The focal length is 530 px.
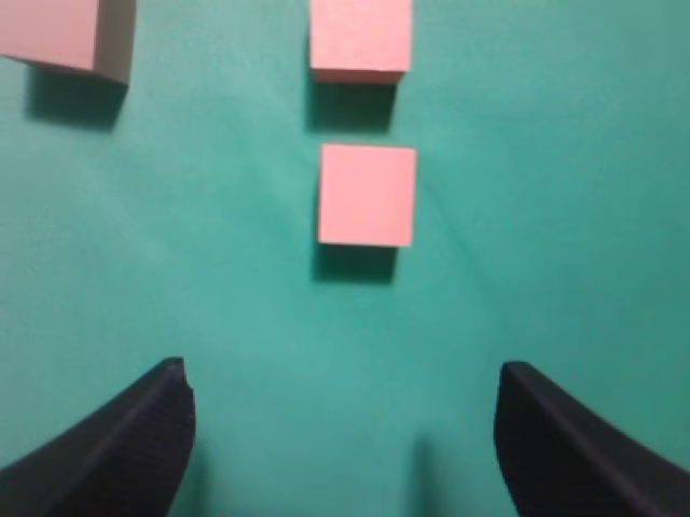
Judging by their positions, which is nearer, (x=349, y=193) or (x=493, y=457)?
(x=349, y=193)

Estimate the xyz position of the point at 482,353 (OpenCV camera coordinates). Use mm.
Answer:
(54, 46, 211)

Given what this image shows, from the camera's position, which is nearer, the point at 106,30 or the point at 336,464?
the point at 106,30

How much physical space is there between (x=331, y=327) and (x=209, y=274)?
0.167 ft

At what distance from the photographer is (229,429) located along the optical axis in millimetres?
210

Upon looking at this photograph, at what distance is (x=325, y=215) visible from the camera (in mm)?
171

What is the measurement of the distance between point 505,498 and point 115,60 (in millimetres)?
220

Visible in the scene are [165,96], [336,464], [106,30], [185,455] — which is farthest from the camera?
[336,464]

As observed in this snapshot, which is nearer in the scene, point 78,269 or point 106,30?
point 106,30

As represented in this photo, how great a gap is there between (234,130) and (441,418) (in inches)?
5.45

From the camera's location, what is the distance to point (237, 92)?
0.189 meters

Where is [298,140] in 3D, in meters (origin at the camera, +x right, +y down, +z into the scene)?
(-0.018, -0.036, 0.192)

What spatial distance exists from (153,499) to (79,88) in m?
0.147

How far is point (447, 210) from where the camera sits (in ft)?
0.663

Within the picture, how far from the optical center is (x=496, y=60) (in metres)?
0.193

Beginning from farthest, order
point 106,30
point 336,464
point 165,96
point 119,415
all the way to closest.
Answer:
point 336,464 → point 165,96 → point 106,30 → point 119,415

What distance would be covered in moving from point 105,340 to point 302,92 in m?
0.120

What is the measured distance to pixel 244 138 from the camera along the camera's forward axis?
0.191 meters

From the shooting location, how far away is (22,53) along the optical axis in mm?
156

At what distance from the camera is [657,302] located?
0.686ft

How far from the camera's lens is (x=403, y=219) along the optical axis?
0.172 m

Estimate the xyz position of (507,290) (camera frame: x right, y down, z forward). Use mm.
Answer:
(63, 20, 208)

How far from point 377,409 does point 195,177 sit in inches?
4.52
